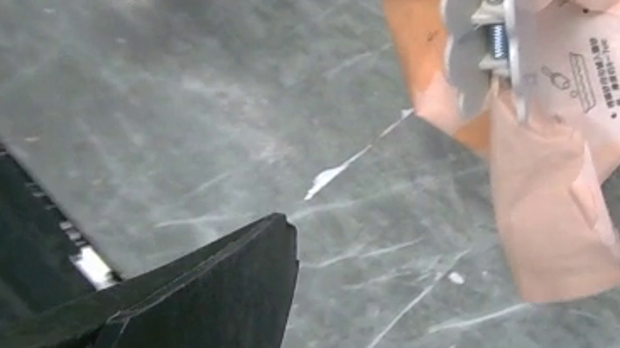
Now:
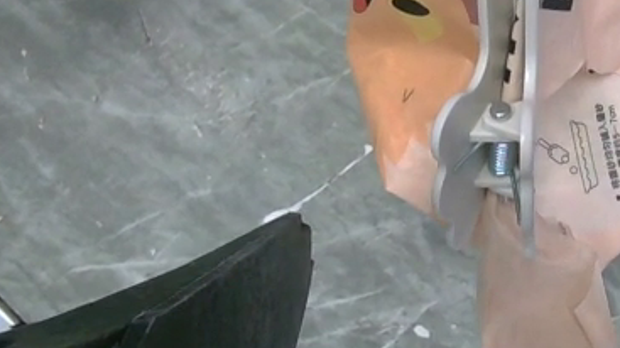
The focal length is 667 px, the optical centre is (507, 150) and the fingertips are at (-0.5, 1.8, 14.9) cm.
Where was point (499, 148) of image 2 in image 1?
[496, 31]
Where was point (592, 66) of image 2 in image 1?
[584, 4]
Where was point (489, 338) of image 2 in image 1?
[500, 221]
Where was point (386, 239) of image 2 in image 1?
[422, 193]
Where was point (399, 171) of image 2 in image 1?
[427, 97]
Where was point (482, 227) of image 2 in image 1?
[489, 114]
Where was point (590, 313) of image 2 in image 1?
[584, 188]
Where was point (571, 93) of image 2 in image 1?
[567, 27]
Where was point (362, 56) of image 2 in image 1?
[396, 10]
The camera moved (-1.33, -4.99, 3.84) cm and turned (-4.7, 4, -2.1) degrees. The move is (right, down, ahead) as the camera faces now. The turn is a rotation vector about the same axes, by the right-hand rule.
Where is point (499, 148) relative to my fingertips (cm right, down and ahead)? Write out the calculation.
In image 1: (496, 31)
Lens distortion: small
Corrected for the turn = (496, 31) rotated by (4.7, -4, 2.1) degrees = (454, -28)
Parallax in y = -28 - 148 = -176 px
Pixels from centre = -28 - 150 = -178 px
Depth = (focal length * move down - pixels from centre * move ahead) / parallax = (667 * (-4.99) - (-178) * 3.84) / (-176) = (-3328.33 - (-683.52)) / (-176) = -2644.81 / (-176) = 15.0 cm
Right of the camera = (x - centre x) * depth / focal length = (499 - 507) * 15.0 / 667 = -0.2 cm
Down from the camera = (y - centre y) * depth / focal length = (148 - 150) * 15.0 / 667 = 0.0 cm
Offset = (right, down, depth) - fingertips = (-0.2, 0.0, 15.0) - (-0.5, 1.8, 14.9) = (0.3, -1.8, 0.1) cm
Would the fingertips close on that exact spot? no
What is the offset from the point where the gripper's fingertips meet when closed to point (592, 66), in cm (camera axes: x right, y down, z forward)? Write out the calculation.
In image 1: (584, 4)
Lens distortion: small
Corrected for the turn = (584, 4) rotated by (4.7, -4, 2.1) degrees = (545, -51)
Parallax in y = -51 - 66 = -117 px
Pixels from centre = -51 - 150 = -201 px
Depth = (focal length * move down - pixels from centre * move ahead) / parallax = (667 * (-4.99) - (-201) * 3.84) / (-117) = (-3328.33 - (-771.84)) / (-117) = -2556.49 / (-117) = 21.9 cm
Right of the camera = (x - centre x) * depth / focal length = (592 - 507) * 21.9 / 667 = 2.8 cm
Down from the camera = (y - centre y) * depth / focal length = (66 - 150) * 21.9 / 667 = -2.8 cm
Offset = (right, down, depth) - fingertips = (2.8, -2.8, 21.9) - (-0.5, 1.8, 14.9) = (3.3, -4.6, 7.0) cm
Would the fingertips close on that exact spot? no
